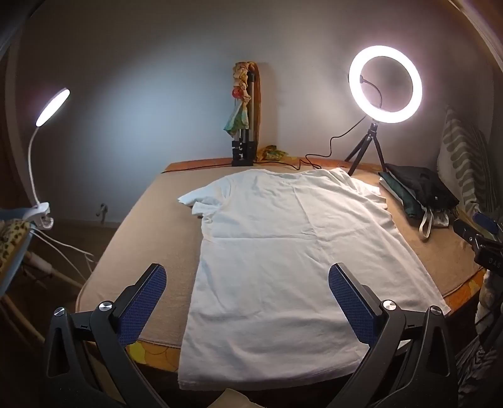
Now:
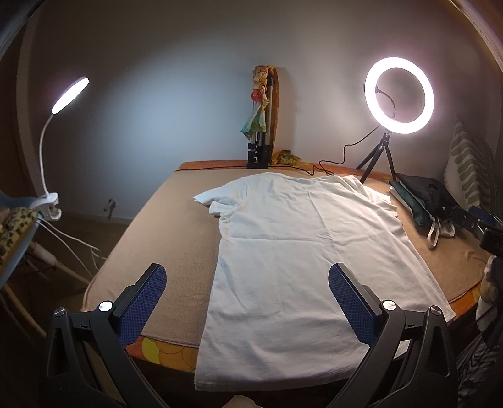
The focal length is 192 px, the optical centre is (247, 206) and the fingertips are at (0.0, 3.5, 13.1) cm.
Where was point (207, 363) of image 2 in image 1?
[188, 363]
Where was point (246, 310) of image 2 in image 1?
[226, 311]
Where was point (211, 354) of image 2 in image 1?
[192, 354]
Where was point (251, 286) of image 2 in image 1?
[232, 286]
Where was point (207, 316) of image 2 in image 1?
[188, 317]
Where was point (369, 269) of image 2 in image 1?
[356, 264]
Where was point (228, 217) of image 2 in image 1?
[210, 217]
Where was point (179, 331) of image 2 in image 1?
[163, 332]
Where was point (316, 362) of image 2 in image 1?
[298, 362]
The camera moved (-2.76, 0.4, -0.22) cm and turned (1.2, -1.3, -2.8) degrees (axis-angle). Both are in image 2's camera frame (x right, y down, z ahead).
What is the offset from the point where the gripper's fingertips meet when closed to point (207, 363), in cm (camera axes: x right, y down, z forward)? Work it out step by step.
In image 1: (188, 363)
Lens distortion: too large to triangulate
Estimated depth ≈ 15.9 cm
Right of the camera ≈ -4.6 cm
Down from the camera ≈ 17.7 cm
Offset = (right, down, depth) − fingertips = (-4.6, 17.7, 15.9) − (0.0, 3.5, 13.1) = (-4.6, 14.2, 2.8) cm
Would closing now pinch that exact spot? no
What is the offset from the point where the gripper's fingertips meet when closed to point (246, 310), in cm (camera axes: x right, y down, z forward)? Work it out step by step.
In image 1: (226, 311)
Lens distortion: too large to triangulate
Estimated depth ≈ 22.2 cm
Right of the camera ≈ -0.2 cm
Down from the camera ≈ 13.5 cm
Offset = (right, down, depth) − fingertips = (-0.2, 13.5, 22.2) − (0.0, 3.5, 13.1) = (-0.2, 10.0, 9.1) cm
Would closing now pinch that exact spot? no
